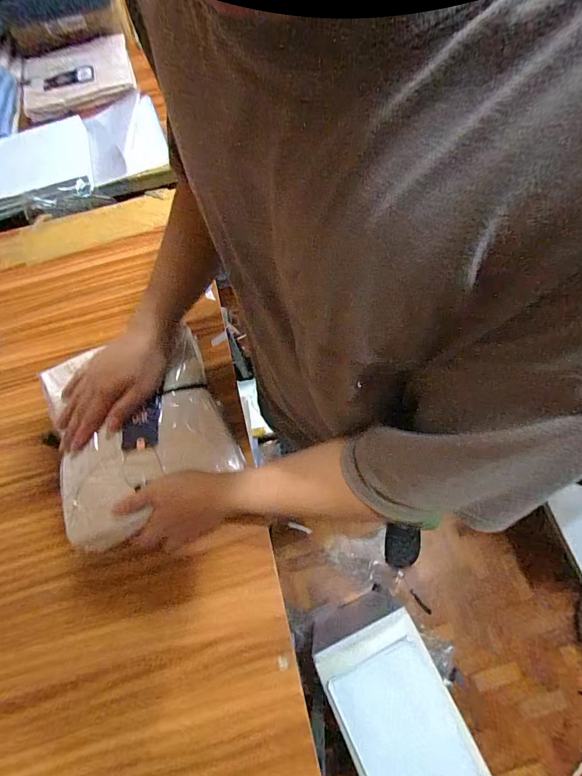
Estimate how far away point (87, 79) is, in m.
0.848
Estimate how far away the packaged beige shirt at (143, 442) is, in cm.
48.6
